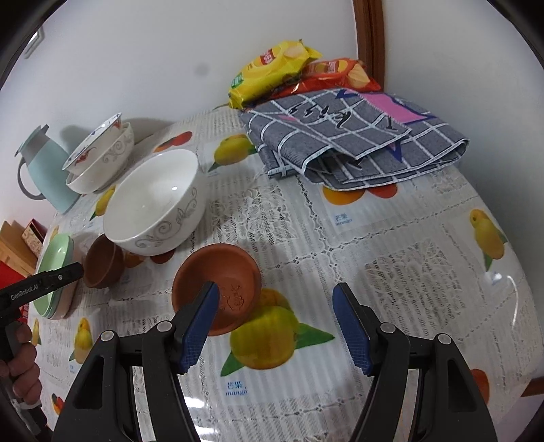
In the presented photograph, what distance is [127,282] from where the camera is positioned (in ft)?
0.607

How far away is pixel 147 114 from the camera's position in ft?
1.229

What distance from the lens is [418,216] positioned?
0.557 feet

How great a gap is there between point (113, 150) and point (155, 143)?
0.351 ft

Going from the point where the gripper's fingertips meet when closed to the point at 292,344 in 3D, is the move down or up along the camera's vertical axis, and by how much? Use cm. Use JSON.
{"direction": "down", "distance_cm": 4.4}

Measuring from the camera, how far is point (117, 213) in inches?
7.09

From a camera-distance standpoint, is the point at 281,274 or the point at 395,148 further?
the point at 395,148

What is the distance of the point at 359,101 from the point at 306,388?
0.327 m

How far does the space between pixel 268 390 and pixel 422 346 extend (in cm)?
10.8

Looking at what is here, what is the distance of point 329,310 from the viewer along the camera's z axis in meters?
0.144

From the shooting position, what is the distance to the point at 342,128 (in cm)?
22.0

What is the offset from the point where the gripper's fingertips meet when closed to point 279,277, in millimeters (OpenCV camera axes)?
(2, 0, 36)

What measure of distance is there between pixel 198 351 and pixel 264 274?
0.322 feet

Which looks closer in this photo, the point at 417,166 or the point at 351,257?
the point at 351,257

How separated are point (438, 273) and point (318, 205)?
0.130 meters

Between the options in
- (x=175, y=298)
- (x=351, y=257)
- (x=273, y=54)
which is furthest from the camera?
(x=273, y=54)

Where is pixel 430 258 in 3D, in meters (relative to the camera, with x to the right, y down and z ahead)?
(0.135, 0.023, 0.145)

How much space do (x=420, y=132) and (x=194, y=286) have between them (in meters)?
0.301

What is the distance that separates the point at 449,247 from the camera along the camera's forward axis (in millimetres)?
145

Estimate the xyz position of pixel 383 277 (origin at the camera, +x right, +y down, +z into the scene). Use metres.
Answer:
(0.085, 0.036, 0.148)

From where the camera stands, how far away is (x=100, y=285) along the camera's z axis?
0.160 metres

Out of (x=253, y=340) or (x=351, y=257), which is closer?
(x=253, y=340)

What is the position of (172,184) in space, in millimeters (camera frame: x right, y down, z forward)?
(-120, -55, 216)

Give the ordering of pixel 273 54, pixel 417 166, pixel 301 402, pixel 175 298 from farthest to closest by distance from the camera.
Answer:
1. pixel 273 54
2. pixel 417 166
3. pixel 175 298
4. pixel 301 402

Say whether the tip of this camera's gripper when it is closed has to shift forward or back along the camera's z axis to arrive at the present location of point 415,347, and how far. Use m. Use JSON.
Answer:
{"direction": "back", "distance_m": 0.067}

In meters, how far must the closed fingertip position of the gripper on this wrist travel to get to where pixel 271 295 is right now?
0.032

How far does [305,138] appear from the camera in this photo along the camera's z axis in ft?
0.541
